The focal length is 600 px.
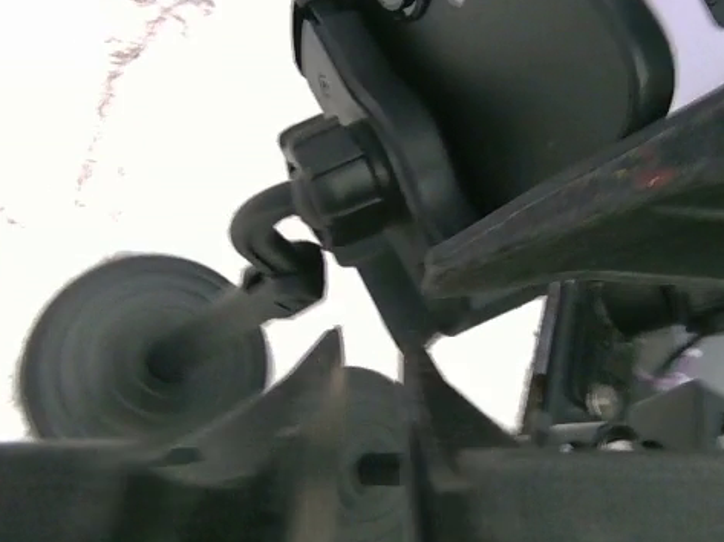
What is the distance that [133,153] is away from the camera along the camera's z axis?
32.0cm

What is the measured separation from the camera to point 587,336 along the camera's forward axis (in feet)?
1.50

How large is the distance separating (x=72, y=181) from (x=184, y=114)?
7.4 cm

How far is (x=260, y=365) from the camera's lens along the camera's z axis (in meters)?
0.31

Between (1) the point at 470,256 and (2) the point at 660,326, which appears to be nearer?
(1) the point at 470,256

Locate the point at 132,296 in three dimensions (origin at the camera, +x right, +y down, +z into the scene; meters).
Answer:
(-0.109, 0.012, 0.292)

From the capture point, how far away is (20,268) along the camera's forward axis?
27.7cm

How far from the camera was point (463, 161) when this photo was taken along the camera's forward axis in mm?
120

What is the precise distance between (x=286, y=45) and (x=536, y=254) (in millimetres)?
346

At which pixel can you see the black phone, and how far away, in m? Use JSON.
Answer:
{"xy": [518, 37], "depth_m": 0.092}

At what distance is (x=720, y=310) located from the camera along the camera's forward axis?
0.39 m

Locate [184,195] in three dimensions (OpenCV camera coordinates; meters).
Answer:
(-0.095, -0.041, 0.329)

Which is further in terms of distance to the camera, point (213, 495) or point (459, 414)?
point (459, 414)

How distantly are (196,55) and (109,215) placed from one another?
11.6 cm

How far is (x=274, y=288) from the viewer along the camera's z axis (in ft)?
0.54

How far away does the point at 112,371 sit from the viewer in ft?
0.89

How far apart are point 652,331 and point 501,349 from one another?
13.8cm

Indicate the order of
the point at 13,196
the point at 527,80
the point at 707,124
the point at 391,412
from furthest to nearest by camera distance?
the point at 391,412 → the point at 13,196 → the point at 527,80 → the point at 707,124
